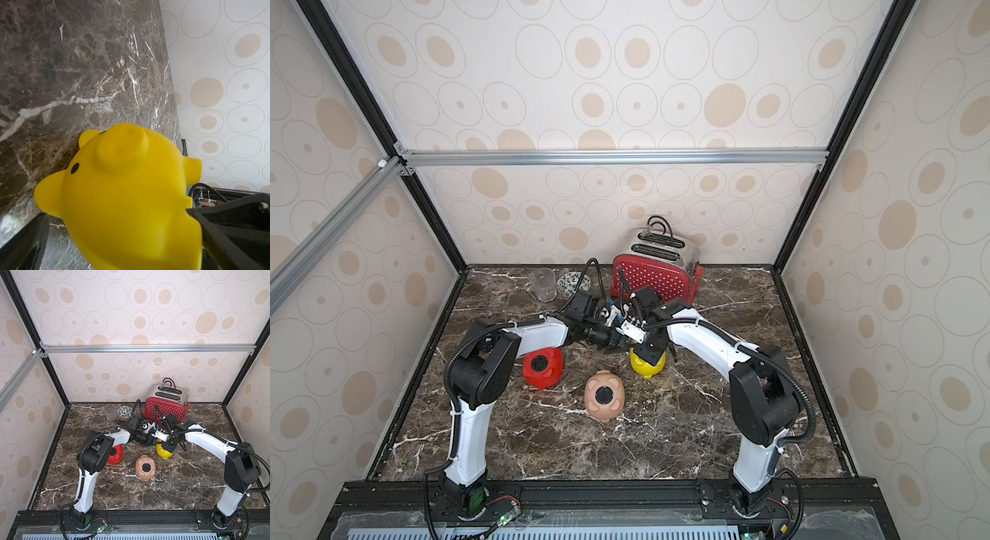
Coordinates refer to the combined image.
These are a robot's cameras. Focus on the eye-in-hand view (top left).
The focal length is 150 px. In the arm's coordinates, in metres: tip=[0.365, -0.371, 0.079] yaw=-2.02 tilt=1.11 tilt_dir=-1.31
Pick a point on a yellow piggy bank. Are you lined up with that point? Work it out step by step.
Yellow piggy bank: at (126, 198)
Where the gripper would land if it went straight down: (118, 220)
Gap right in the image ≈ -0.015 m, ignoring height (the point only appears right of the landing spot because of the viewpoint)
Gap up in the image ≈ 0.016 m
Image right, in the arm's axes = (cos(yaw), sin(yaw)) = (cos(-2.02), sin(-2.02)) = (-0.434, -0.901)
Image up, in the arm's axes = (-sin(yaw), cos(yaw)) = (0.901, -0.434)
Move = gap right * image right + gap up * image up = -0.015 * (-0.434, -0.901) + 0.016 * (0.901, -0.434) = (0.021, 0.007) m
Target = tip + move = (0.365, -0.371) + (0.021, 0.007) = (0.386, -0.364) m
Distance to move = sqrt(0.021^2 + 0.007^2) = 0.022 m
Lined up (within 0.02 m)? 0.022 >= 0.02, so no
